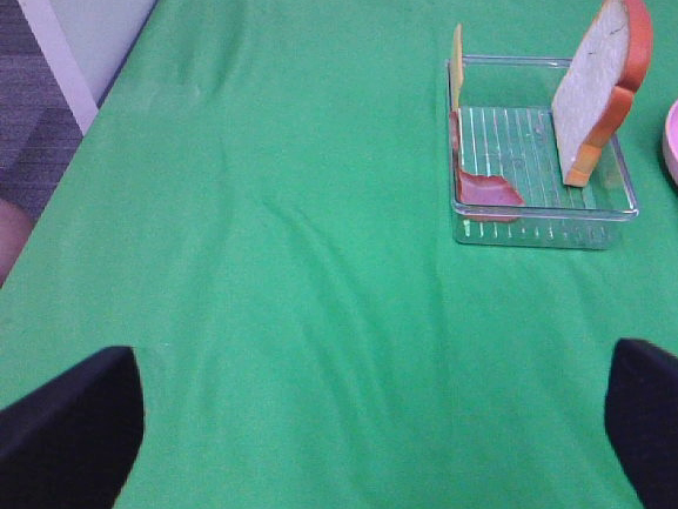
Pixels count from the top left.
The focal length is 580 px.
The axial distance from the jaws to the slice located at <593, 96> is 0.363m.
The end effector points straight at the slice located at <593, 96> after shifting 0.179m right and 0.008m up.
